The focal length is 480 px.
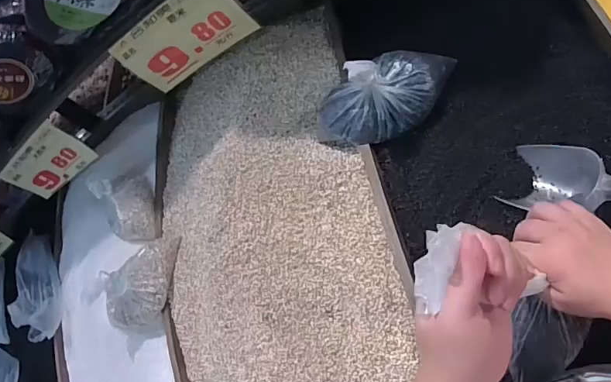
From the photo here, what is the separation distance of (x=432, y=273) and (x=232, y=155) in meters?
0.518

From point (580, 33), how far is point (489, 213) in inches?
11.83

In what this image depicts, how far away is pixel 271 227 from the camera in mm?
697

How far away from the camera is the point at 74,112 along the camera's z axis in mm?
1020

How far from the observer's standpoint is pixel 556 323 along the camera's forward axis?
358 mm

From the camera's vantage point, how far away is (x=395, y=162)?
64.3 cm

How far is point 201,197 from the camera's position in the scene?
761 millimetres

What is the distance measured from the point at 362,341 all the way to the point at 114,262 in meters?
0.500

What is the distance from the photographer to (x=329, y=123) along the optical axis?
65.9 centimetres

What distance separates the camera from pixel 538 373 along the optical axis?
37.0 cm

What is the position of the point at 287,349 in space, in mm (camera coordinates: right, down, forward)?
(-33, 213, 638)

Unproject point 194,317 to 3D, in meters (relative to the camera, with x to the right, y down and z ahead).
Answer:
(-0.183, 0.185, 0.717)

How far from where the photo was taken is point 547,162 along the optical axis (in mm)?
563

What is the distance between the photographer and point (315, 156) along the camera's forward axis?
2.309 feet

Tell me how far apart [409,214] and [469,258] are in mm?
338

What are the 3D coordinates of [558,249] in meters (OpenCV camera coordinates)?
(0.197, 0.044, 0.334)
